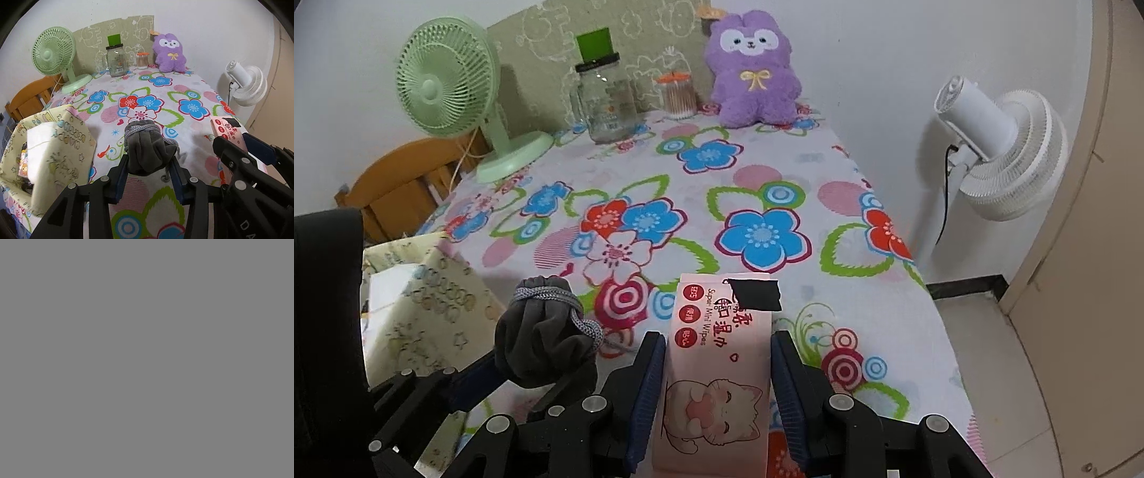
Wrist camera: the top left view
Does the green lid at column 114, row 40 appear closer to the camera than the purple plush bunny at column 170, row 53 in this picture? (Y/N)
Y
In this picture, how far from the camera is the point at column 155, row 173, in inches?
6.4 inches
Please tell me the depth of the point at column 111, row 58 as seen from the camera. I need it in inches.
14.7 inches
Tell me: the grey drawstring pouch at column 145, row 147 or the flowered tablecloth at column 129, row 88, which is nearer the camera?
The grey drawstring pouch
